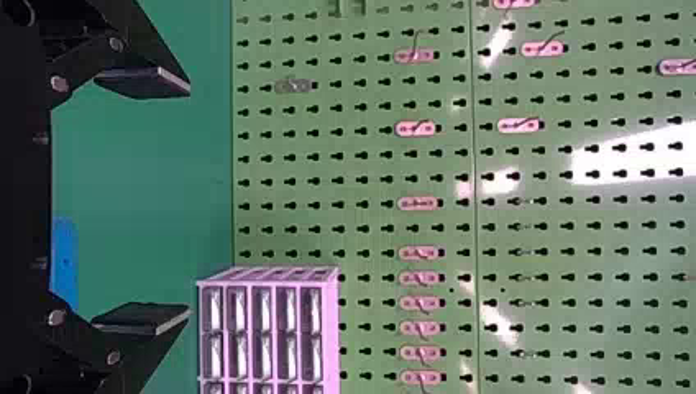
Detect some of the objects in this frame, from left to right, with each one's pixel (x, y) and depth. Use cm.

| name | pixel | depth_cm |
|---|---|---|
| blue plastic object | [63, 281] | 23.2 |
| pink storage rack | [265, 330] | 57.4 |
| pink pegboard hook | [407, 204] | 71.4 |
| pink pegboard hook | [407, 253] | 71.5 |
| pink pegboard hook | [407, 278] | 71.4 |
| pink pegboard hook | [414, 54] | 71.8 |
| pink pegboard hook | [416, 378] | 70.6 |
| pink pegboard hook | [416, 329] | 70.9 |
| pink pegboard hook | [417, 128] | 71.0 |
| pink pegboard hook | [425, 304] | 70.7 |
| pink pegboard hook | [425, 355] | 70.5 |
| green pegboard | [499, 197] | 69.7 |
| pink pegboard hook | [521, 125] | 69.4 |
| pink pegboard hook | [550, 48] | 69.3 |

